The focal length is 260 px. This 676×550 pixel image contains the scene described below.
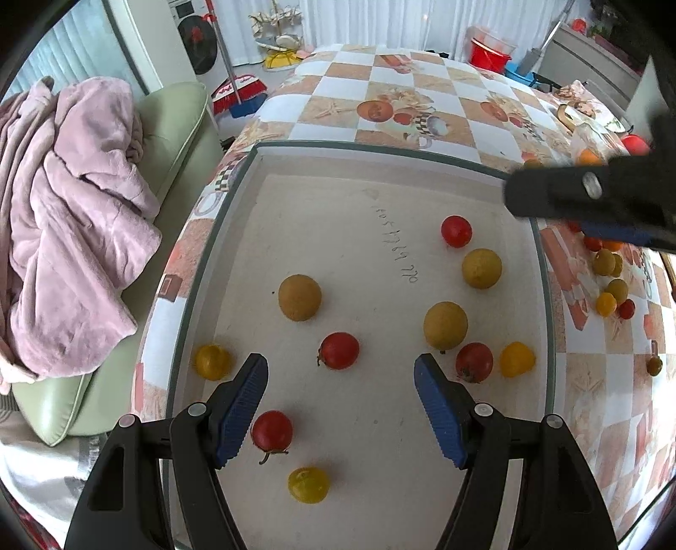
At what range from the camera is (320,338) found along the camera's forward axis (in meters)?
0.149

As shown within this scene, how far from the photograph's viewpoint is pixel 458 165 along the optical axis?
0.161 meters

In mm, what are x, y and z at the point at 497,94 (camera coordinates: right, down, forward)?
(252, -312, 272)

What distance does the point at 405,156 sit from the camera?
6.47 inches

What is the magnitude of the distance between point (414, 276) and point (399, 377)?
63 mm

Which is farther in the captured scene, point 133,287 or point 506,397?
point 133,287

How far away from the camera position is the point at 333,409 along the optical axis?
135 mm

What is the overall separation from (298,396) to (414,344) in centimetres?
7.3

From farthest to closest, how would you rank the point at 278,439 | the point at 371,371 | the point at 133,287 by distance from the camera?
1. the point at 133,287
2. the point at 371,371
3. the point at 278,439

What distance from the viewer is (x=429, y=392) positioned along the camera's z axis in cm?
9.3

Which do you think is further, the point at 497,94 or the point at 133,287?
the point at 133,287

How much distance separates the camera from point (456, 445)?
0.063 m

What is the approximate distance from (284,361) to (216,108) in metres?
1.516

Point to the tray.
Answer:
[249,169]

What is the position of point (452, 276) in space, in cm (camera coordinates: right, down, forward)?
(7.3, -0.9, 16.0)

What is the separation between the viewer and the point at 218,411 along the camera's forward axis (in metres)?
0.071

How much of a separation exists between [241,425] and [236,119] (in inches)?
62.75

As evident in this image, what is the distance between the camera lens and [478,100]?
0.843 ft

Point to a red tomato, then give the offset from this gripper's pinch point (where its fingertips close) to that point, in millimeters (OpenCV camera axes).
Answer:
[339,350], offset (0, -3, 0)
